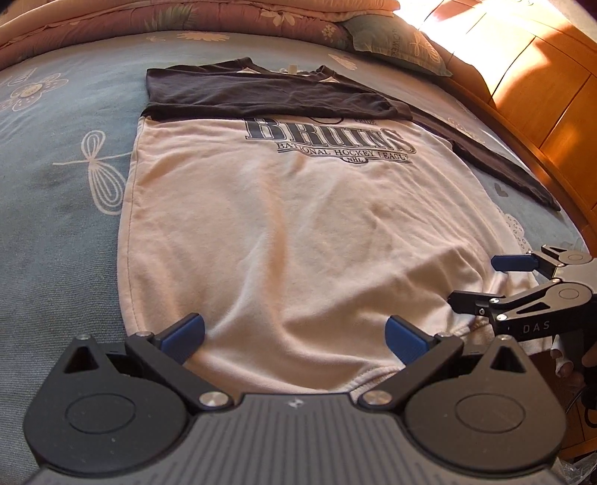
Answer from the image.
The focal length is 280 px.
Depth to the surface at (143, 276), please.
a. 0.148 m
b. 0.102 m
a
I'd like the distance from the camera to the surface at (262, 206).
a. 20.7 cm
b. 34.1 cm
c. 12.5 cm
a
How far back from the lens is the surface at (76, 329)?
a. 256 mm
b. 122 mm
b
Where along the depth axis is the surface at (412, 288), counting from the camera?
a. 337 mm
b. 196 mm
b
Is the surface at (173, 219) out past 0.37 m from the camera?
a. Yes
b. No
b
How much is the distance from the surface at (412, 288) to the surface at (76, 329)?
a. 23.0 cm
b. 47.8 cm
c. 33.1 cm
a
